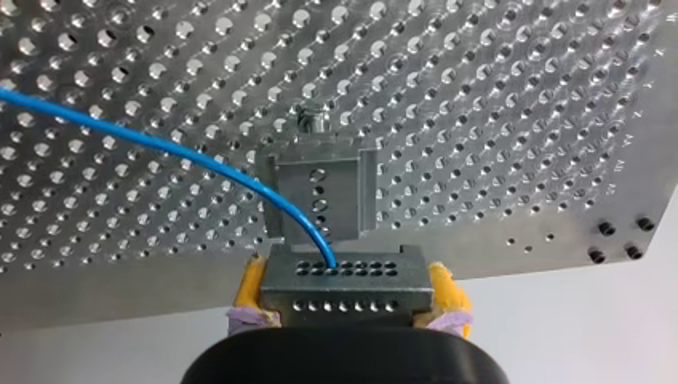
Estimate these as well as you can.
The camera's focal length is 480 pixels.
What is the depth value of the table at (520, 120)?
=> Its depth is about 306 millimetres.
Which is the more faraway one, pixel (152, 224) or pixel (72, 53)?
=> Pixel (152, 224) is the more distant one.
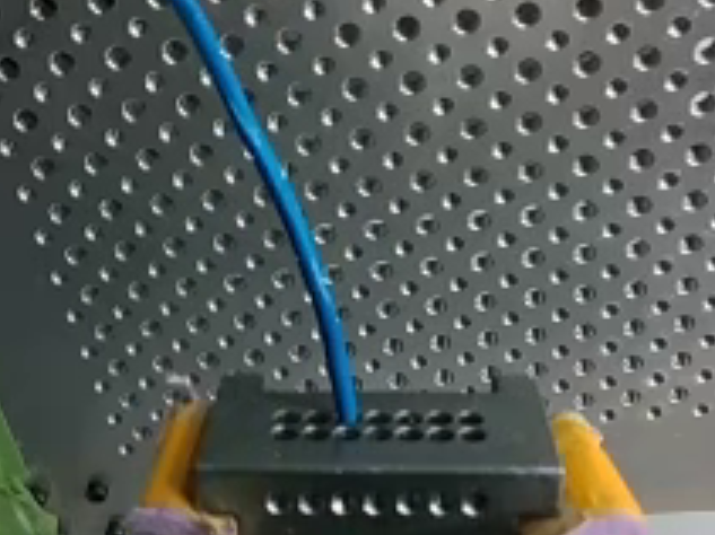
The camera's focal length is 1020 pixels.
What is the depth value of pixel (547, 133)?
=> Its depth is about 355 millimetres.
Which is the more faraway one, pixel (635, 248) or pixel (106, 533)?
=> Pixel (106, 533) is the more distant one.
